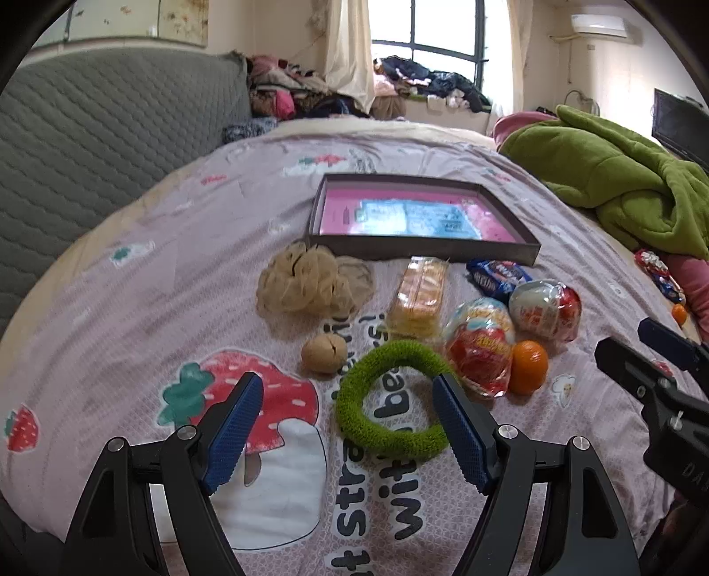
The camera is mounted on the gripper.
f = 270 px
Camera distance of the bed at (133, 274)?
The depth is 10.7 in.
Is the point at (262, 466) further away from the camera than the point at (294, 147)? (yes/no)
no
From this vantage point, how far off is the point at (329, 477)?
It's about 5.4 in away.
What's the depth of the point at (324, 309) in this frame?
Roughly 8.7 in.
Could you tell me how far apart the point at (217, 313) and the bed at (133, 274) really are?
Roughly 6.8 in.
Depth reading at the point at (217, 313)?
About 9.0 in.
